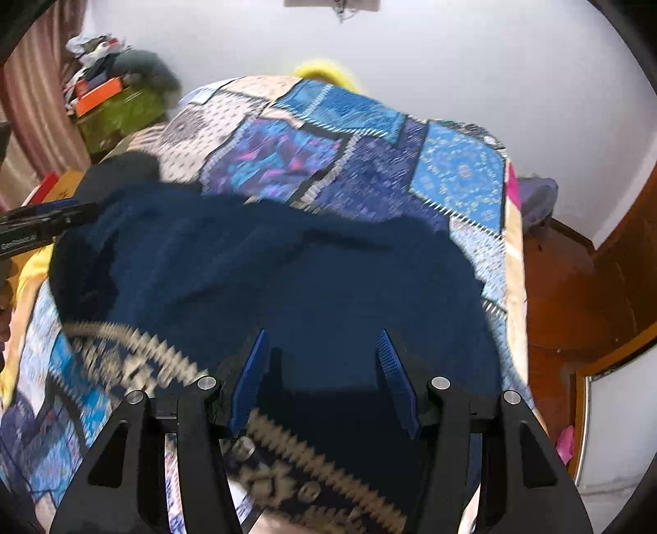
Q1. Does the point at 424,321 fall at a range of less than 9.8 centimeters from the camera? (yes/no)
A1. No

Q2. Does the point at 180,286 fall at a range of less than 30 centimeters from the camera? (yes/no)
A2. Yes

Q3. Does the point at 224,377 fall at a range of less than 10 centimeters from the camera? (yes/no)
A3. Yes

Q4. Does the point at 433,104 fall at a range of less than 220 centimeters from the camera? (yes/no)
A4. Yes

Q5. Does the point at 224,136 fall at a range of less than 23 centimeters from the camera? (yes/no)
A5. No

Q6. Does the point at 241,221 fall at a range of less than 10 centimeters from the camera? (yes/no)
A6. No

